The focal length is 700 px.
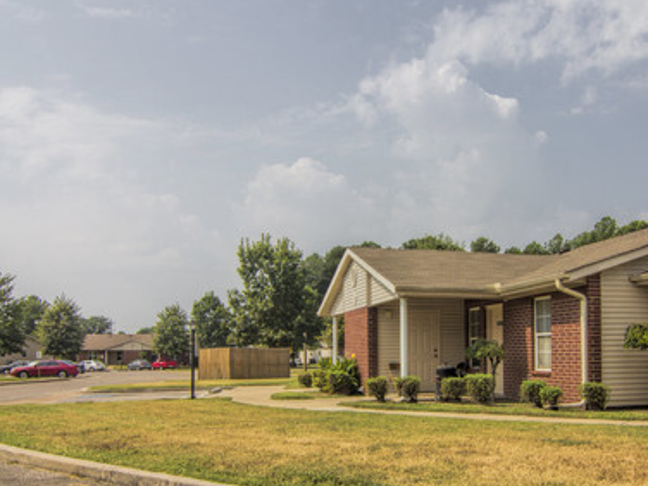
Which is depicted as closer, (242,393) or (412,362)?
(412,362)

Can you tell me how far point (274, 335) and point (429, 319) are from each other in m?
36.1

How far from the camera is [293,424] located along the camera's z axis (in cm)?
1256

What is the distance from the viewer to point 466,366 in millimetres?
20421

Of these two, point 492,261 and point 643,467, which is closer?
point 643,467

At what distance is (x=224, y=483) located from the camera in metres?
7.08

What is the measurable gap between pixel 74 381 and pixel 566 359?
3707cm

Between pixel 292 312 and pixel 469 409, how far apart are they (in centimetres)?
4165

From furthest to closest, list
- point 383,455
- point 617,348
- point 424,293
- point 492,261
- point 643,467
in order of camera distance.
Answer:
1. point 492,261
2. point 424,293
3. point 617,348
4. point 383,455
5. point 643,467

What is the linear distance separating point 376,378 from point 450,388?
252cm

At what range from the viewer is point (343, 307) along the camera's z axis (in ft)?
81.9

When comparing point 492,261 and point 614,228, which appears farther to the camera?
point 614,228

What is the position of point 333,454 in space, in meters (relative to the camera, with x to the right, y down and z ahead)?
(0.12, 2.68, 8.71)

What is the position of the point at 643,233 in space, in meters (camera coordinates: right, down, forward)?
(8.39, -0.25, 17.82)

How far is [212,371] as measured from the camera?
147 ft

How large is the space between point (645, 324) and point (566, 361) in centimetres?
189

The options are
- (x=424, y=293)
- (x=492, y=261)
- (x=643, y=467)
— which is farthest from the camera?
(x=492, y=261)

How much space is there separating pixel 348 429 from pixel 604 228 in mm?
57194

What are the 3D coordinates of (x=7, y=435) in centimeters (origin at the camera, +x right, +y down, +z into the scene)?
(-529, 325, 1201)

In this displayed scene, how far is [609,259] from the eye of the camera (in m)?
14.6

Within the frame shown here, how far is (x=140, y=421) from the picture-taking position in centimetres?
1397

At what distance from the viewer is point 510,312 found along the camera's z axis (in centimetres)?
1842

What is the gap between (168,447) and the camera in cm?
991
